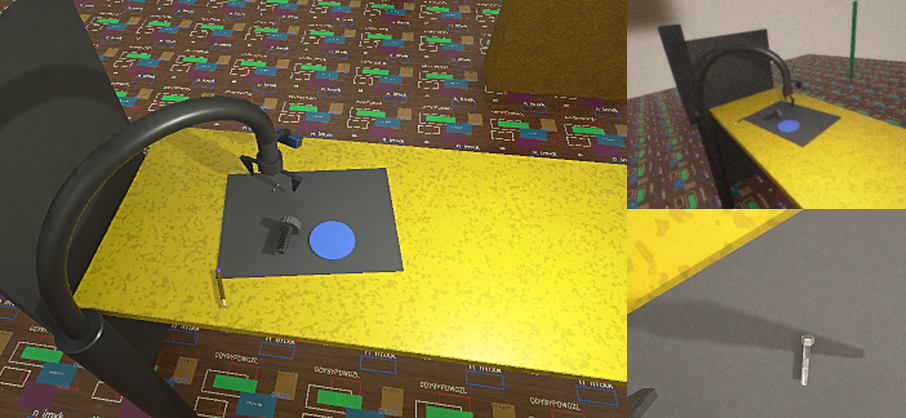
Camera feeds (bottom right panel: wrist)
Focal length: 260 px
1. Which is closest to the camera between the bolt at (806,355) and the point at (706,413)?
The bolt at (806,355) is nearer the lens.
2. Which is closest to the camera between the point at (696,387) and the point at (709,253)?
The point at (709,253) is nearer the lens.
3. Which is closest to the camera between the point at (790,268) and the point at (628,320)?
The point at (790,268) is nearer the lens.
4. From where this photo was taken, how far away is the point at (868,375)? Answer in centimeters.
It's roughly 10.8 centimetres from the lens.
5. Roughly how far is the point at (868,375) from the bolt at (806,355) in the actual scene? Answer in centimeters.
Looks like 3.0 centimetres.
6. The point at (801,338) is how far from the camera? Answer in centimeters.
10.5 centimetres or so.
